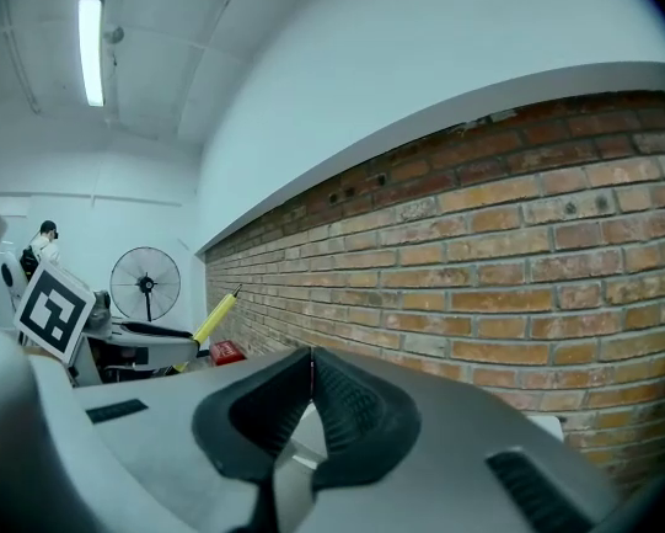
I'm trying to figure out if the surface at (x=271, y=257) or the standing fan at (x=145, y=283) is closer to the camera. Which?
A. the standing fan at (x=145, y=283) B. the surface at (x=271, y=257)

B

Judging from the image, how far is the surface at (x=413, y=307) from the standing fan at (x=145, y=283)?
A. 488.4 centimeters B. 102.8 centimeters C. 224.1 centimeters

C

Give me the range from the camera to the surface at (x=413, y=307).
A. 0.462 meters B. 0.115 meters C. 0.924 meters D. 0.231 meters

A

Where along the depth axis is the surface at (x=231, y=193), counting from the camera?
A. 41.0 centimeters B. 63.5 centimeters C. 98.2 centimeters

C

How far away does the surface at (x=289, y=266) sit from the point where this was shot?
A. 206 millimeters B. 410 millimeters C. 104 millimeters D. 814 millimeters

D

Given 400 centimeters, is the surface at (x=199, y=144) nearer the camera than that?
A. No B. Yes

B

